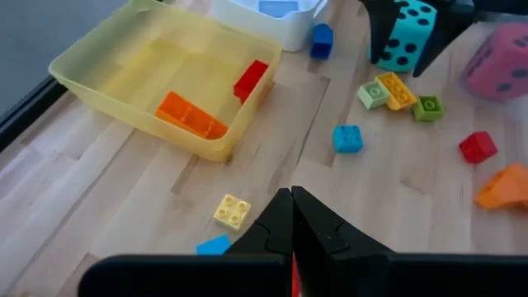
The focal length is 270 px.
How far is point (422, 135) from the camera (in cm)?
38.4
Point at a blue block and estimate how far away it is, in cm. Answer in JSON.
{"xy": [214, 246], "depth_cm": 26.7}
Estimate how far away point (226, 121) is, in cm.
38.3
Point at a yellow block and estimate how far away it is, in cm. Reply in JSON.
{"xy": [233, 209], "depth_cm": 30.0}
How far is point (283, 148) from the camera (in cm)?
36.4
